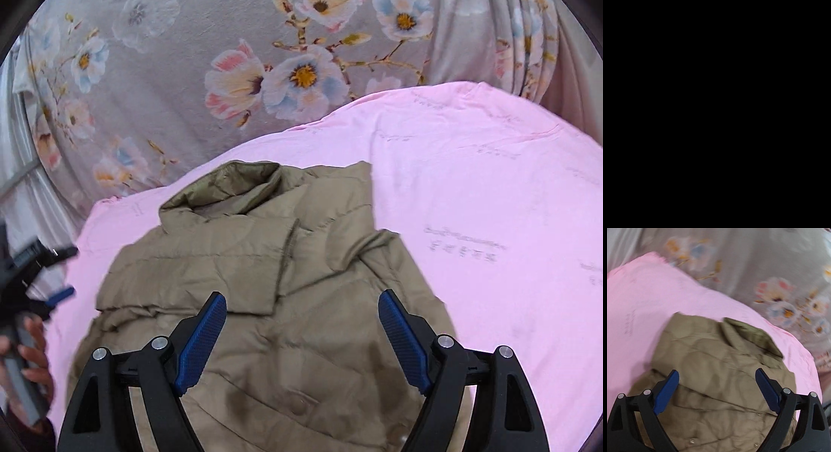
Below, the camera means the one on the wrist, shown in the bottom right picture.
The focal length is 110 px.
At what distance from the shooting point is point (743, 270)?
0.403 m

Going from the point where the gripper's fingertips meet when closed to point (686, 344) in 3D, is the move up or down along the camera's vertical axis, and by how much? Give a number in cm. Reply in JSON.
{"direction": "up", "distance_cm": 2.4}

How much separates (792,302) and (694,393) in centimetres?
60.1

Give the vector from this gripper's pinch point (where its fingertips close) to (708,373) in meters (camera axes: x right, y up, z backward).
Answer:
(-0.016, -0.031, -0.067)

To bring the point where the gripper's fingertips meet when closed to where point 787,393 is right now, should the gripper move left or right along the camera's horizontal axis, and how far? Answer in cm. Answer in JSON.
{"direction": "right", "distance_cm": 5.7}

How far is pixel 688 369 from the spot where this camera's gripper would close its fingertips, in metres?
0.087

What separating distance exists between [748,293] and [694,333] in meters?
0.379

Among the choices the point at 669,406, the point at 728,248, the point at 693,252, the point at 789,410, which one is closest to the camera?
the point at 789,410

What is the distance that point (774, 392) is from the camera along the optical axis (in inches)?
2.73

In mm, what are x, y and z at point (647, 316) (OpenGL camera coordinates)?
(-205, 68, -248)

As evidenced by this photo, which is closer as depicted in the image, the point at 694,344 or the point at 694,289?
the point at 694,344

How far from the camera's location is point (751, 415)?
19.0 centimetres

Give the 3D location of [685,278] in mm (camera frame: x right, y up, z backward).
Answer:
(-158, 294, -430)

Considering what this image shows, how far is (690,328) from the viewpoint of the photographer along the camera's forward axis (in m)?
0.274

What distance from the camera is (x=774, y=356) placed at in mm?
360

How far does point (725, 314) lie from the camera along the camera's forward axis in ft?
1.408

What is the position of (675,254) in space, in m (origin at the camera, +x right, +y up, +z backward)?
(-0.219, 0.441, -0.381)

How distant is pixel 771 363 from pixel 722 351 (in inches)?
7.60

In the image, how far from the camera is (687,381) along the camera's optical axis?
0.587 ft

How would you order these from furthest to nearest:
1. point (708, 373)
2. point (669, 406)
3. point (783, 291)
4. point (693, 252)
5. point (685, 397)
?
point (783, 291) → point (693, 252) → point (708, 373) → point (685, 397) → point (669, 406)

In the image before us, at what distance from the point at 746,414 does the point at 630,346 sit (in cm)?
30.4

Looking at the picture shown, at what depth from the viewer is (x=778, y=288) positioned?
0.421m

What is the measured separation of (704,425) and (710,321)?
286 millimetres

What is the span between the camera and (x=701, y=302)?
1.326 ft

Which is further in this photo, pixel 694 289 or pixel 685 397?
pixel 694 289

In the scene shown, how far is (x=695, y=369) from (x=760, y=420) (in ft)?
0.637

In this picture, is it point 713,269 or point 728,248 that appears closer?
point 728,248
